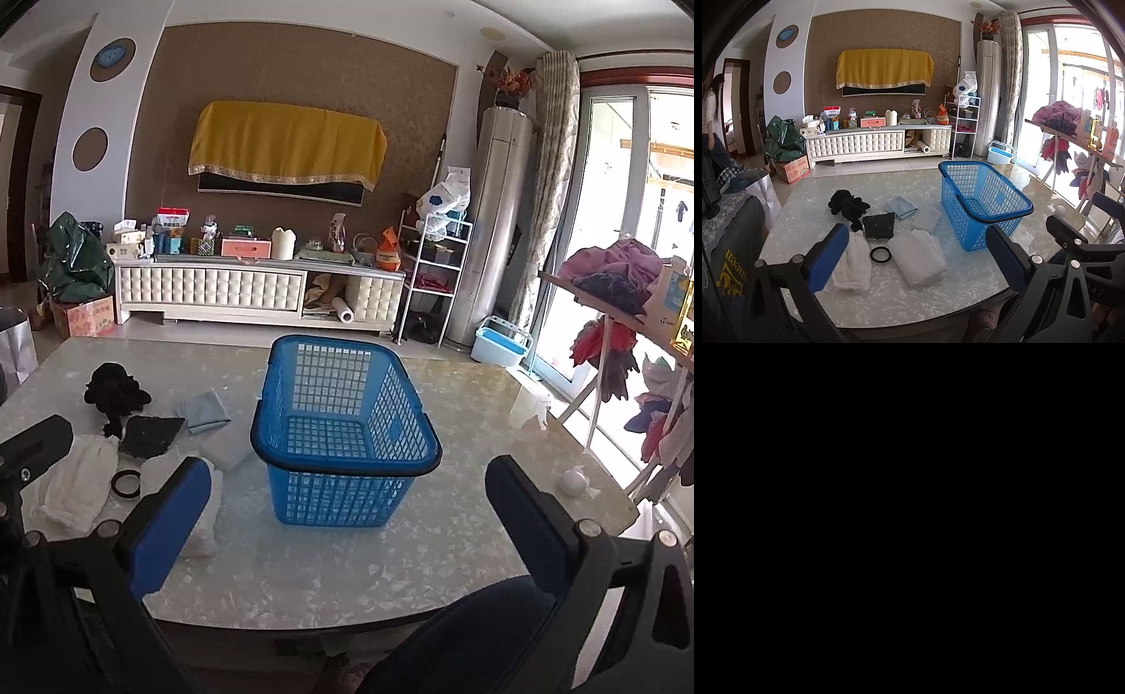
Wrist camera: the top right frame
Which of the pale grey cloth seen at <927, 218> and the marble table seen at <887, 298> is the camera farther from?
pale grey cloth
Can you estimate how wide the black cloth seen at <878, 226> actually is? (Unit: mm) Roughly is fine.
76
